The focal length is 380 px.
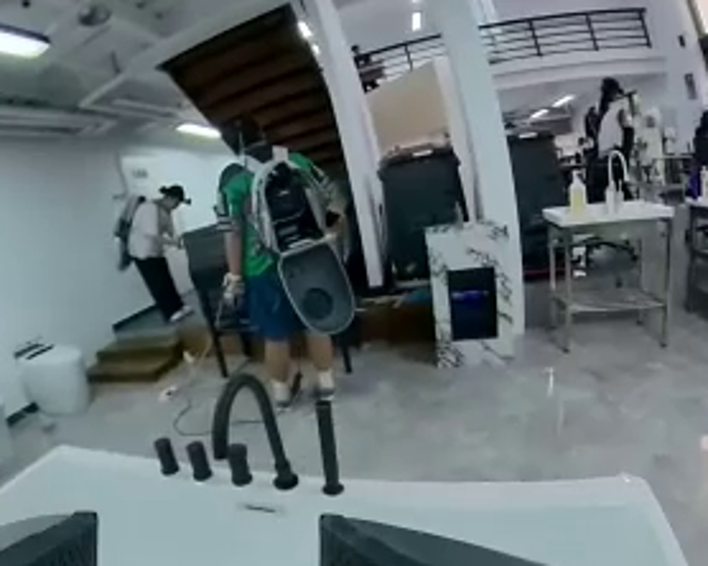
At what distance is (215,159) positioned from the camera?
6207 millimetres

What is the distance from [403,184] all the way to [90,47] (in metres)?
2.707

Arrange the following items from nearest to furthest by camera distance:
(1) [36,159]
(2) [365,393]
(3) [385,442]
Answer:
(3) [385,442], (2) [365,393], (1) [36,159]

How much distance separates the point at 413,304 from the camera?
289.7 cm

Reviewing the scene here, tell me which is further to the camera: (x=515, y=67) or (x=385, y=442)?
(x=515, y=67)

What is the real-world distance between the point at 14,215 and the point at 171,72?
1986 millimetres

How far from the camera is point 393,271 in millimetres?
3160

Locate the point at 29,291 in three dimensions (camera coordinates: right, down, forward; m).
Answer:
(-2.784, 0.006, 2.569)

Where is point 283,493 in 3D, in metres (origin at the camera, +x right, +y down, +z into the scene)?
(-0.119, 0.428, 0.721)

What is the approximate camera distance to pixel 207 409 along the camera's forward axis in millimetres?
2301

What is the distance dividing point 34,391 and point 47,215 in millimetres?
1781

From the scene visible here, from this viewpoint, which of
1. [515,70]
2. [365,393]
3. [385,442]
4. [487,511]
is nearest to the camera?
[487,511]

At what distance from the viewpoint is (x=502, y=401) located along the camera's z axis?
2.062m

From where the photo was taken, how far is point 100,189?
146.43 inches

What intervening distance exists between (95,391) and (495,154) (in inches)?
140.41

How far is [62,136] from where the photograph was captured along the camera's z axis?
3140 millimetres

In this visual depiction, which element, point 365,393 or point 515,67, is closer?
point 365,393

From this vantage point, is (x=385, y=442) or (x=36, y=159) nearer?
(x=385, y=442)

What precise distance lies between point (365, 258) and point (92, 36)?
9.115 feet

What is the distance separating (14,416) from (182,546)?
9.663ft

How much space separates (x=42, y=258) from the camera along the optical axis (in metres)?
2.767

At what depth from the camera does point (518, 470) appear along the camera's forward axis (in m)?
1.532

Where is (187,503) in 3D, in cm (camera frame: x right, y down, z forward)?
(-32.3, 47.1, 68.3)
